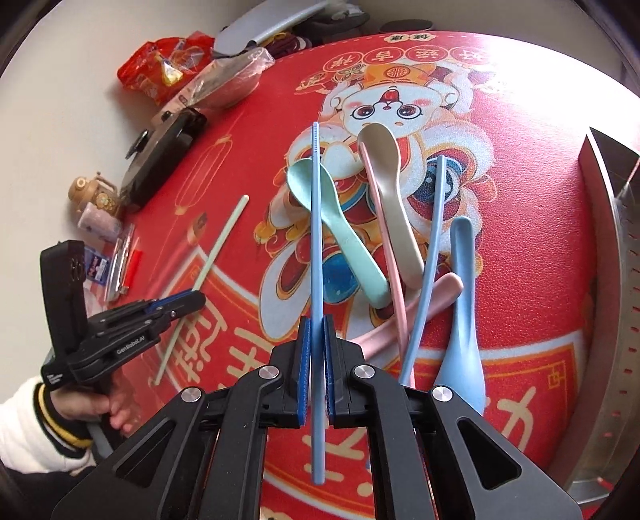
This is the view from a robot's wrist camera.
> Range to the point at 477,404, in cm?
approximately 9.5 cm
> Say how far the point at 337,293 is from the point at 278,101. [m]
approximately 0.332 m
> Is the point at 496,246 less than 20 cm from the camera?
yes
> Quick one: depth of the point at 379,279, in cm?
approximately 15.0 cm
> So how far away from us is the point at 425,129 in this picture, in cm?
approximately 19.3 cm
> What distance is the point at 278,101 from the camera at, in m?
approximately 0.332 m
